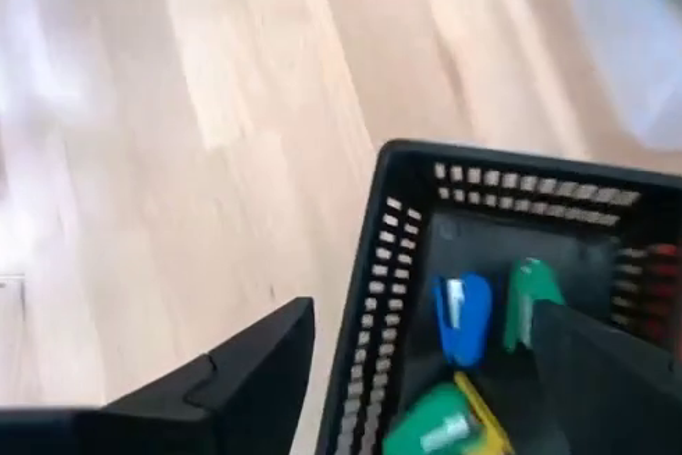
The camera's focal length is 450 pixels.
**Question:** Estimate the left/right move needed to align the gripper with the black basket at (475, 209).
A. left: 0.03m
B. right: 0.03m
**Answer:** B. right: 0.03m

